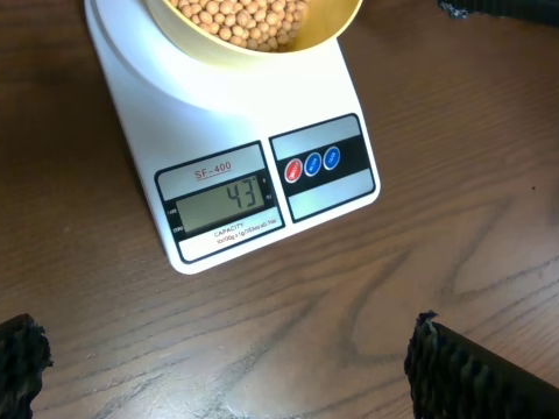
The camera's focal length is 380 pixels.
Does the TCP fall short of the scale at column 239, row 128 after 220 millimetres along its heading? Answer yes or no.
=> no
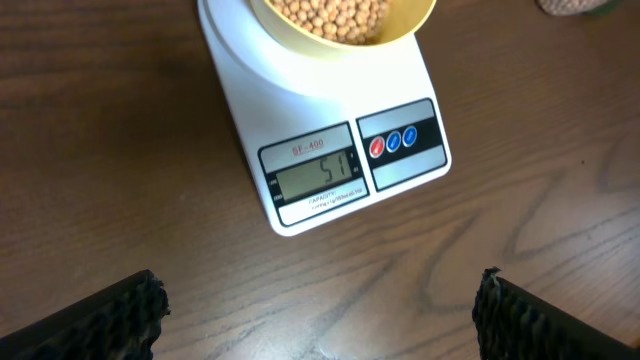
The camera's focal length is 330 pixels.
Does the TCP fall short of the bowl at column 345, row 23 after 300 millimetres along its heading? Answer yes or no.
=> no
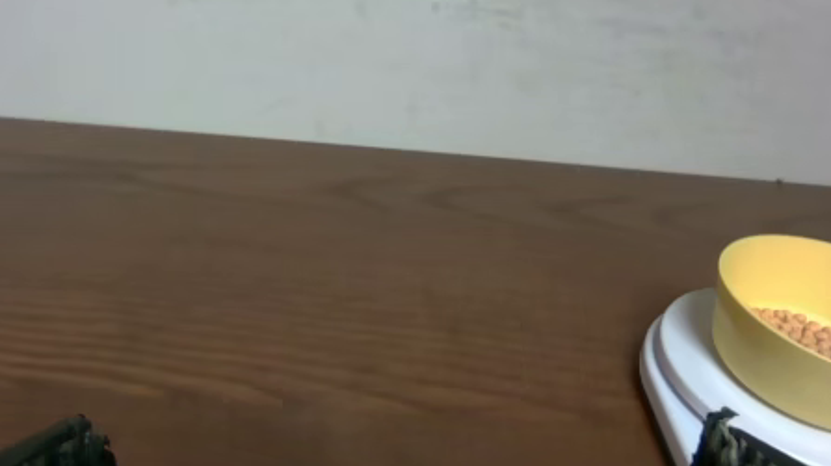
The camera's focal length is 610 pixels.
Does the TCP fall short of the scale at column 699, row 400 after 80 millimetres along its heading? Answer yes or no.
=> yes
